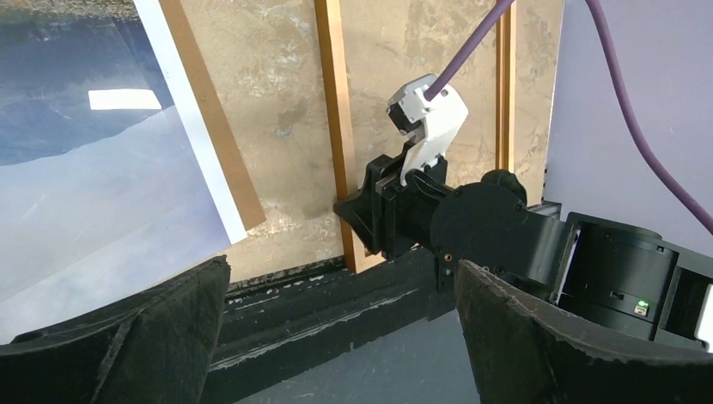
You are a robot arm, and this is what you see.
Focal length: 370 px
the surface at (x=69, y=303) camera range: 10.8 in.
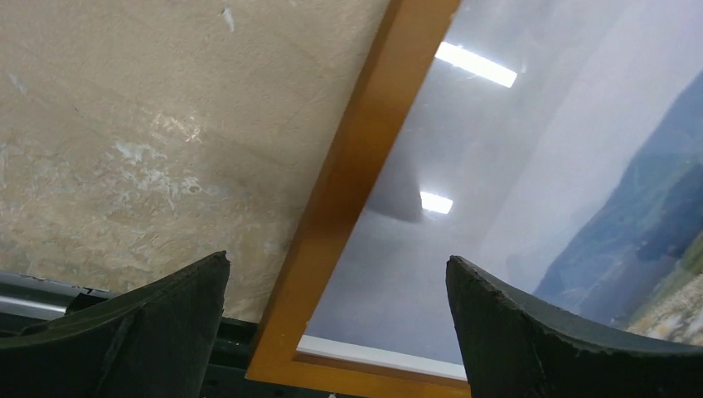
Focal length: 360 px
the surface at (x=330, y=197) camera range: 5.9 in.
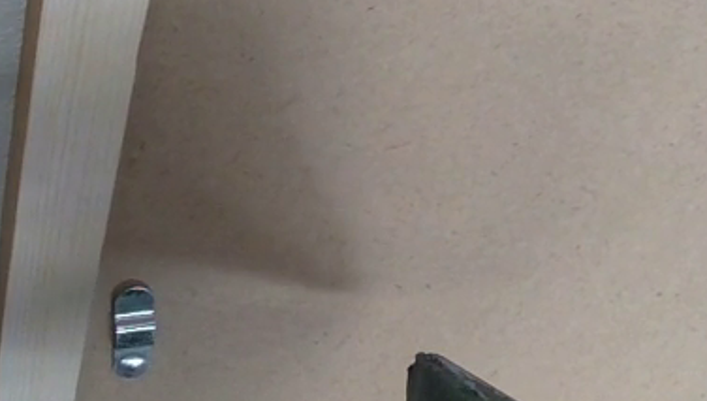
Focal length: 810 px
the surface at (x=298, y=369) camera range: 7.2 in.
